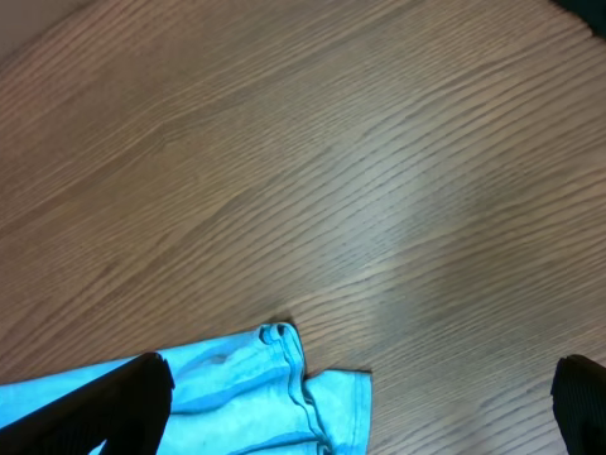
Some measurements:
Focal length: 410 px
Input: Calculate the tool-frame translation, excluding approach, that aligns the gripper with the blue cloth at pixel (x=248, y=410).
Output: 0.115 metres left and 0.266 metres down
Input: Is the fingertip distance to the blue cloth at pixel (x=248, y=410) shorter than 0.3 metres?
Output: no
